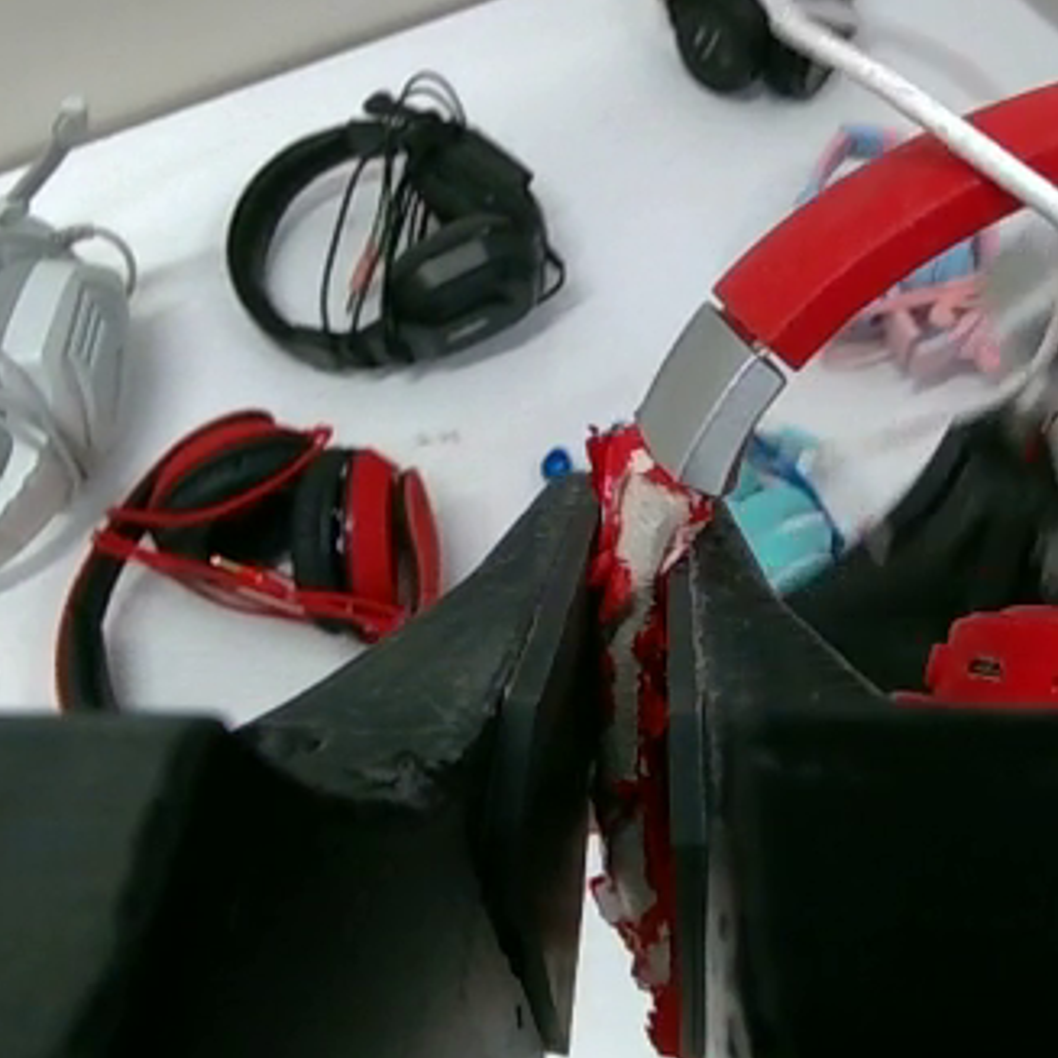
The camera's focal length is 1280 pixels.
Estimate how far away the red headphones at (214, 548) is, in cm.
58.4
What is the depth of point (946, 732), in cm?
3.5
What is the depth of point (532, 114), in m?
0.840
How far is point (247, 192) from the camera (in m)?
0.729
